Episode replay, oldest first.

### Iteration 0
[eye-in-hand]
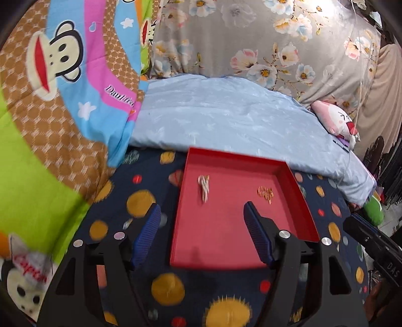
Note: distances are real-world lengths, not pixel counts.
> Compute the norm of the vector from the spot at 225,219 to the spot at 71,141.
About 34.7 cm.
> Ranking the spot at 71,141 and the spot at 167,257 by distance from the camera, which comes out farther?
Looks like the spot at 71,141.
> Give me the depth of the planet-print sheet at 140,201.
Somewhere near 26.4 cm.
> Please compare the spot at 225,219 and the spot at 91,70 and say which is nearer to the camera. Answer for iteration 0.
the spot at 225,219
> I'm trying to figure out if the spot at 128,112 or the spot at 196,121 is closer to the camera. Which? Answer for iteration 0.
The closer one is the spot at 128,112.

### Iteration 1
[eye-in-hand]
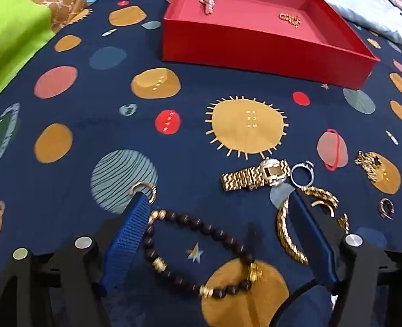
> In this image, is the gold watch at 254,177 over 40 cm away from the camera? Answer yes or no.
no

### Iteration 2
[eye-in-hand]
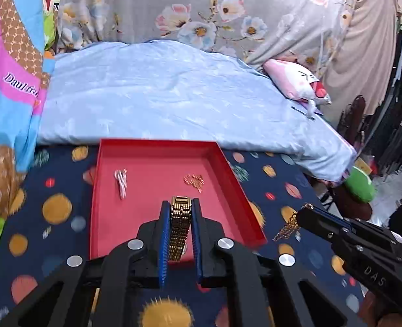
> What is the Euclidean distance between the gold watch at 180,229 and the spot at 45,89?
About 55.6 cm.
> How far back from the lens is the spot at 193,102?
Close to 58.6 cm.
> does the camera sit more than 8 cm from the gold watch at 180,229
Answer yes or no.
yes
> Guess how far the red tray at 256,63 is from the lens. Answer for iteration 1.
It's about 22.4 cm away.
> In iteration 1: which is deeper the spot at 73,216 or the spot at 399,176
The spot at 399,176, I'd say.
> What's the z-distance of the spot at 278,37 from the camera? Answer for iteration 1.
Maybe 19.4 cm.
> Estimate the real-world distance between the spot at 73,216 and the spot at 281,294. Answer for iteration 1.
Just about 14.3 cm.
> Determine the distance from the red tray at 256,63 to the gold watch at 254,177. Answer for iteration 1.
It's about 12.7 cm.
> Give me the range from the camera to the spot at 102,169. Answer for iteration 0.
Somewhere near 27.9 cm.
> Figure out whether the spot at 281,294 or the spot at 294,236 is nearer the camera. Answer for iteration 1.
The spot at 281,294 sits closer.
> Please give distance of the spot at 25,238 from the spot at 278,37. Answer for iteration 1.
The distance is about 26.7 cm.
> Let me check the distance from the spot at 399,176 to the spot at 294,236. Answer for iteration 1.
My estimate is 14.4 cm.
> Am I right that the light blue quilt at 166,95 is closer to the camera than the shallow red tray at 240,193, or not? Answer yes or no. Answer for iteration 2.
no
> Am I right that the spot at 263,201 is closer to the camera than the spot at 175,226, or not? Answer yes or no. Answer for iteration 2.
no
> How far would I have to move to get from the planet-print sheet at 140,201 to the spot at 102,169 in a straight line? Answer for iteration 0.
Looks like 11.4 cm.
